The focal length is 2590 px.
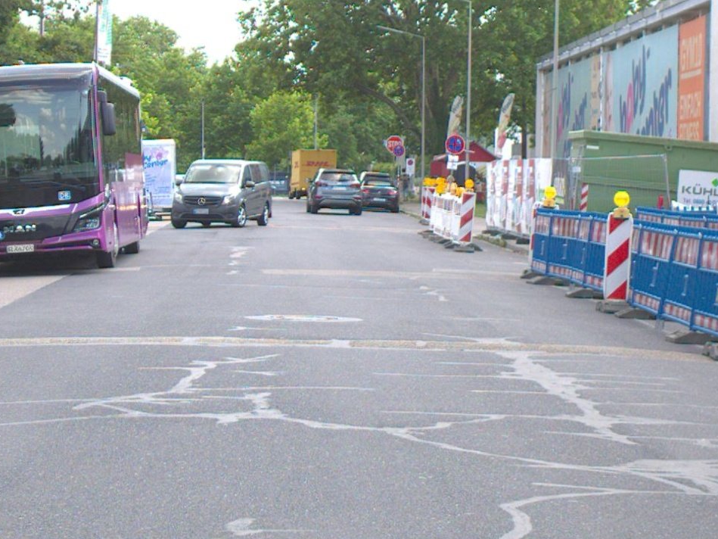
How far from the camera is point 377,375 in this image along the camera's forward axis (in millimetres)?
18987

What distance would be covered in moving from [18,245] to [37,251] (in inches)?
40.7

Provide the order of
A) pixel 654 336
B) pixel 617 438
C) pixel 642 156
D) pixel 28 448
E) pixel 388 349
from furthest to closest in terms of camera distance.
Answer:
1. pixel 642 156
2. pixel 654 336
3. pixel 388 349
4. pixel 617 438
5. pixel 28 448

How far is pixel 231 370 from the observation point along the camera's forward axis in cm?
1925

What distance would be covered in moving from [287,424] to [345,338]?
749cm

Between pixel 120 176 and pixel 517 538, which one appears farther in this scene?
pixel 120 176

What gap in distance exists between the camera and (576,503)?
12277 millimetres

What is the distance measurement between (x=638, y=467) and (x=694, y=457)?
20.9 inches

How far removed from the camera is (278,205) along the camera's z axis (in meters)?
70.8

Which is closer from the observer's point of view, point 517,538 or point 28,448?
point 517,538

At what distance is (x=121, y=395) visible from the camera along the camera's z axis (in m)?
17.2

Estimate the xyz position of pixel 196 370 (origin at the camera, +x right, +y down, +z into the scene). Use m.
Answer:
(-1.21, 0.74, 19.24)

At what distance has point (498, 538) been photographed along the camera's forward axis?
10984mm

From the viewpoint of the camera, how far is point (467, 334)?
2419 centimetres

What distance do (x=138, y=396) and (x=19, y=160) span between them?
81.2 feet

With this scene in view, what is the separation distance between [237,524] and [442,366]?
8781 millimetres

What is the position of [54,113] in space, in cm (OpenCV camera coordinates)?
(-477, -243, 4043)

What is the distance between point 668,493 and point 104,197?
26.8 metres

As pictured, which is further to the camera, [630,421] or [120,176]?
[120,176]

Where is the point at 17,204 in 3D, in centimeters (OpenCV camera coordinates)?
(-514, -98, 3885)

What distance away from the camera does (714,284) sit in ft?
84.6

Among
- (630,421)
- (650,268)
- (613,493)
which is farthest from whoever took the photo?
(650,268)

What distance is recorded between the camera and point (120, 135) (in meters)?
39.2
